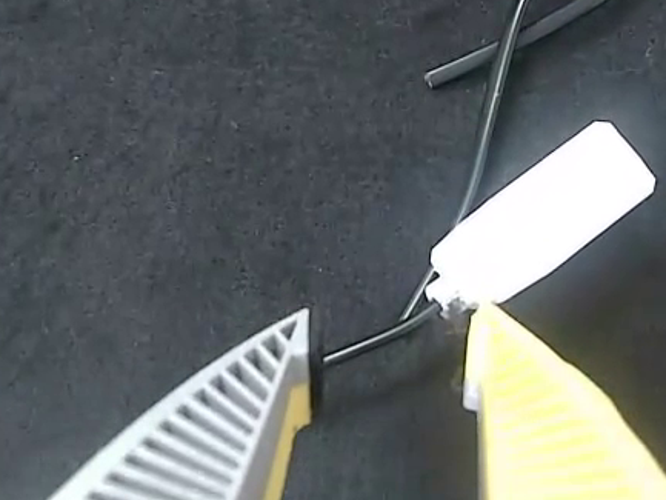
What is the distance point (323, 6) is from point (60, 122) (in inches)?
3.25

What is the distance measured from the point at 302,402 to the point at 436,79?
4.34 inches

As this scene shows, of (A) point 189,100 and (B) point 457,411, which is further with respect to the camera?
(A) point 189,100

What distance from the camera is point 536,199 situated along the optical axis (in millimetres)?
157

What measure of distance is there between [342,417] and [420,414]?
19 millimetres

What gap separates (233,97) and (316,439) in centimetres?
9.6

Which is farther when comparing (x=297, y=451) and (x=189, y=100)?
(x=189, y=100)

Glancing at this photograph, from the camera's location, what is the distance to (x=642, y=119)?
0.613 ft

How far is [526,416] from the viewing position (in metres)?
0.10

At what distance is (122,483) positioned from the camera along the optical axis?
8.9cm

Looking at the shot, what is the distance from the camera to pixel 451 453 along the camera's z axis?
169 millimetres

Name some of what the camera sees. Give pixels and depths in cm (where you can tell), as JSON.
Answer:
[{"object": "black cable", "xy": [371, 346]}, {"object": "white socket", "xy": [543, 228], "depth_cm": 15.6}]

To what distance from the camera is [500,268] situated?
156 millimetres

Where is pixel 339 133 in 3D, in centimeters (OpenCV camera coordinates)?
(0.2, -3.2, 19.2)

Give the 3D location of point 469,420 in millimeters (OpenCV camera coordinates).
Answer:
(33, 41, 170)

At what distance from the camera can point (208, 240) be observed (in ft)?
0.61

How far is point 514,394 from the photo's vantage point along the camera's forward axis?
4.08 inches

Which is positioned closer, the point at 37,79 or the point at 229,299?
the point at 229,299
